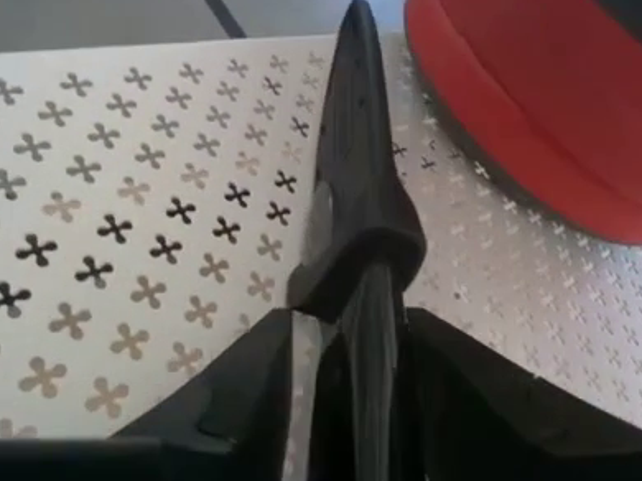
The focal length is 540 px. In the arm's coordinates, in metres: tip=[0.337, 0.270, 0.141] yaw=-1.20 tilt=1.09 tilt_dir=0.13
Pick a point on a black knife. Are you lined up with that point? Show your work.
Black knife: pixel (361, 218)
Where the gripper would land if it went straight down: (355, 332)
Gap right in the picture ≈ -0.008 m
Gap up in the picture ≈ 0.012 m
Picture right, in the arm's axes = (cos(yaw), sin(yaw)) = (cos(-1.20), sin(-1.20)) = (0.362, -0.932)
Picture up, in the arm's axes = (-sin(yaw), cos(yaw)) = (0.932, 0.362)
Move = gap right × picture right + gap up × picture up = -0.008 × (0.362, -0.932) + 0.012 × (0.932, 0.362) = (0.008, 0.012) m
Target = tip + move = (0.337, 0.270) + (0.008, 0.012) = (0.345, 0.282) m
Length of the move = √(0.008² + 0.012²) = 0.014 m
Lined up (within 0.02 m)? 0.014 < 0.02, so yes
